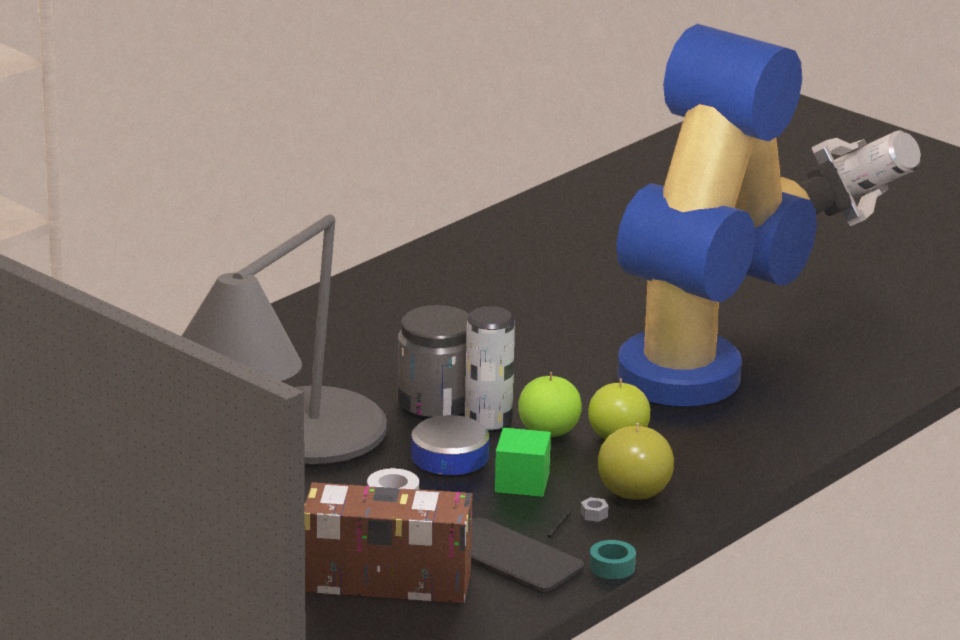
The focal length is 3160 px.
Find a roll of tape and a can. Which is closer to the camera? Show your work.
Roll of tape: pixel (612, 559), depth ≈ 324.5 cm
Can: pixel (879, 162), depth ≈ 385.0 cm
Depths: 324.5 < 385.0
Closer: roll of tape
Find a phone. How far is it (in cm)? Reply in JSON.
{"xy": [520, 557], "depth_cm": 326.7}
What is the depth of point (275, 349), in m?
3.183
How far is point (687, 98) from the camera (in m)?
3.536
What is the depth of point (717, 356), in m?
3.628
